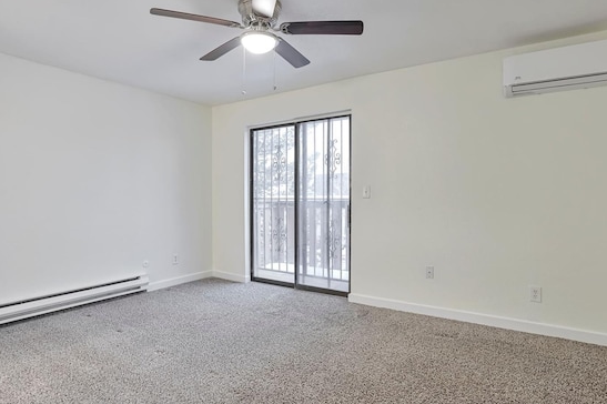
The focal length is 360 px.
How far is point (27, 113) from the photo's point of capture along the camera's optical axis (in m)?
3.08

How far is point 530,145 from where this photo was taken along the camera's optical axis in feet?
9.20

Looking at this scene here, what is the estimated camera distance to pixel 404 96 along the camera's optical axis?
11.0 feet

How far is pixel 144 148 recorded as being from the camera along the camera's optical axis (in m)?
4.01

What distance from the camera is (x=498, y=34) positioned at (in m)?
2.61

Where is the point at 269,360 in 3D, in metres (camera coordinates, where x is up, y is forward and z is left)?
(-1.05, 2.38, 0.23)

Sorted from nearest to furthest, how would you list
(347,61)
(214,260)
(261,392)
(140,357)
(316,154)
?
(261,392) < (140,357) < (347,61) < (316,154) < (214,260)

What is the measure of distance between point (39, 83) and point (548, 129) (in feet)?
14.1

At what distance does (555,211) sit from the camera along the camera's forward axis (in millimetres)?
2736

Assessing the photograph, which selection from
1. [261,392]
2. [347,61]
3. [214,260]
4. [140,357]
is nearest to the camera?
[261,392]

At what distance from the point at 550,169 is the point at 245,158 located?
3198 millimetres

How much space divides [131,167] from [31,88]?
1123 mm

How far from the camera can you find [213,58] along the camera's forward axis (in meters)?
2.44

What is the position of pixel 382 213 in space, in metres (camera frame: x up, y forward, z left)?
(-0.11, 3.51, -0.78)

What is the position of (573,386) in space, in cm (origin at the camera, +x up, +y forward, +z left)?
(-104, 204, -152)

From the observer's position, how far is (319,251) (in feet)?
13.3

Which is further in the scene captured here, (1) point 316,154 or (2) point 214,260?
(2) point 214,260

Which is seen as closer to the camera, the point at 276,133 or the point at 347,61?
the point at 347,61

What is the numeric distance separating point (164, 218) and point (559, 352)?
12.9 feet

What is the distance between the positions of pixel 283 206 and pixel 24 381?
9.27ft

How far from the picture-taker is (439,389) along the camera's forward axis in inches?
79.7

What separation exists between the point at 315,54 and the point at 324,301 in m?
2.37

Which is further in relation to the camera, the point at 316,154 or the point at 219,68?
the point at 316,154
